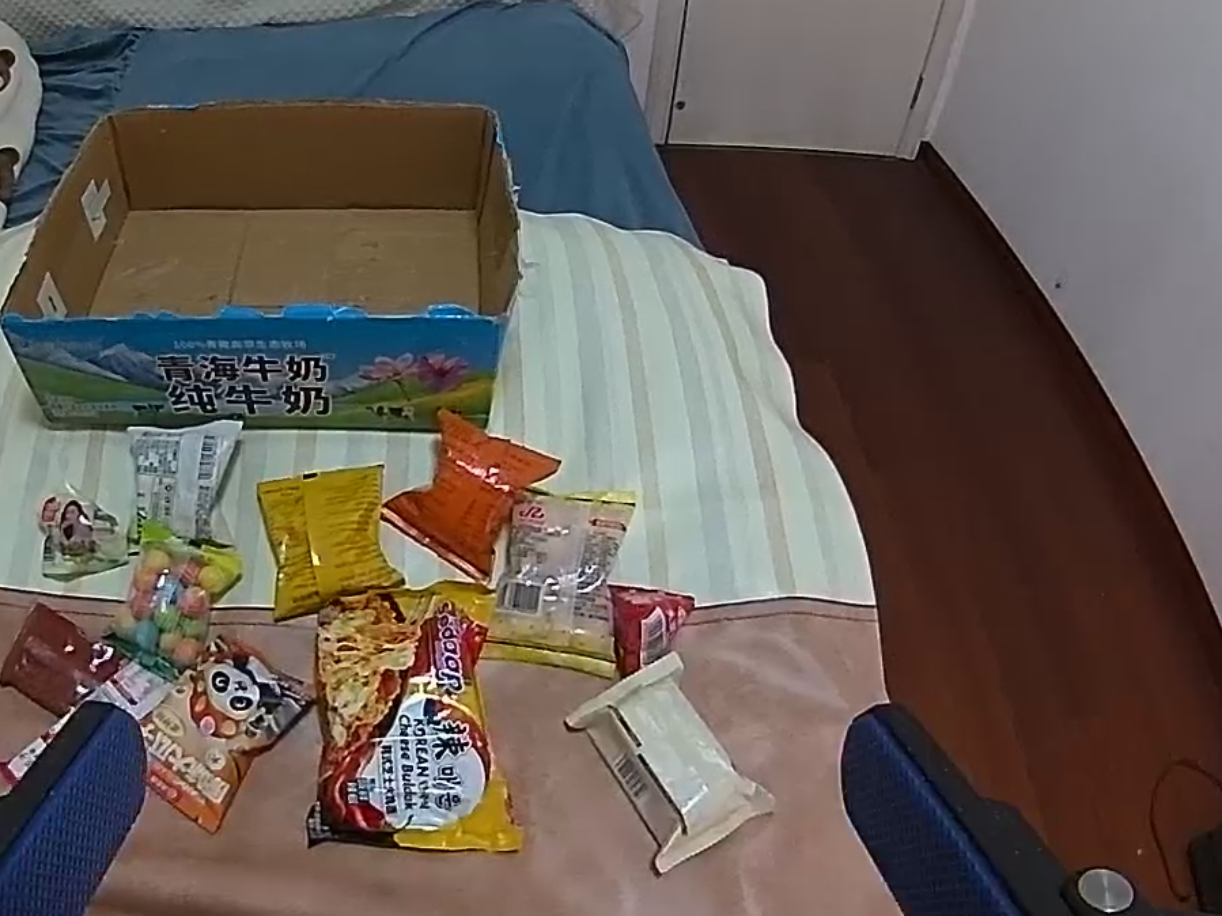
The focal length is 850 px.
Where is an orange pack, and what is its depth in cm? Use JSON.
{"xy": [457, 517], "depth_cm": 47.4}
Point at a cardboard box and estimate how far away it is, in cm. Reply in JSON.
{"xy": [276, 265], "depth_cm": 60.7}
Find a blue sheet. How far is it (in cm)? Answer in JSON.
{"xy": [555, 80], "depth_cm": 139.6}
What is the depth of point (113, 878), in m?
0.352
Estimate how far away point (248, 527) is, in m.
0.491
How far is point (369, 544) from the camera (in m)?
0.468
